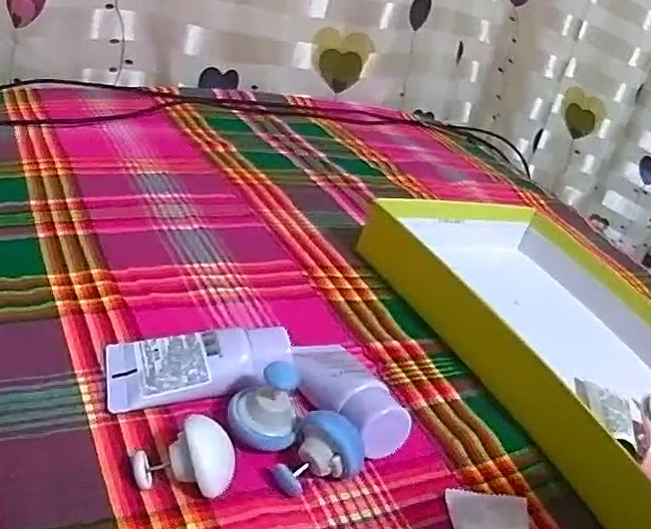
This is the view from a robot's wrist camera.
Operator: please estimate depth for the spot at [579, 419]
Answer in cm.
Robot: 23.5 centimetres
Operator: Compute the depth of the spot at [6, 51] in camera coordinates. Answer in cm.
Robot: 52.0 centimetres
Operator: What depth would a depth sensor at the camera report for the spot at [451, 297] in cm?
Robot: 29.6 centimetres
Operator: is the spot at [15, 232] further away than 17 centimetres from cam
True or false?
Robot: true
